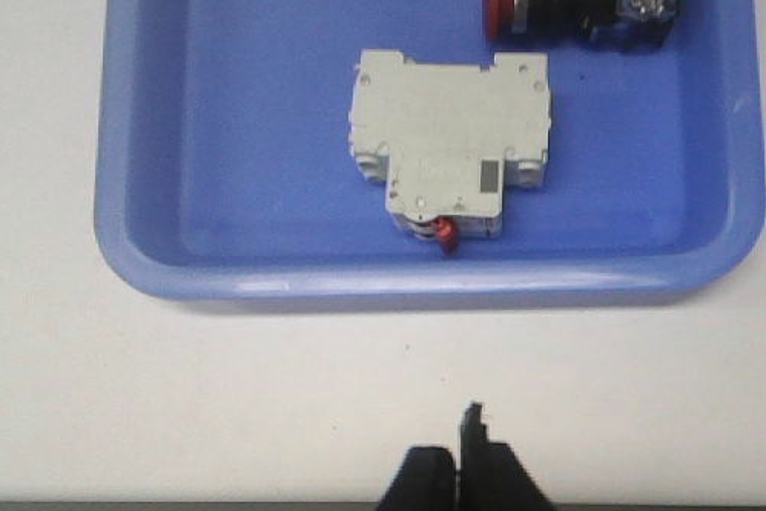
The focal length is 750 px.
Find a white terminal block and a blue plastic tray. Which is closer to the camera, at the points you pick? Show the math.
White terminal block: pixel (444, 132), depth ≈ 28.9 cm
Blue plastic tray: pixel (235, 197), depth ≈ 32.8 cm
Compare the depths: 28.9 < 32.8
Closer: white terminal block
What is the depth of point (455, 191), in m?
0.286
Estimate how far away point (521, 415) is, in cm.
31.0
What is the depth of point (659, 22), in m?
0.303
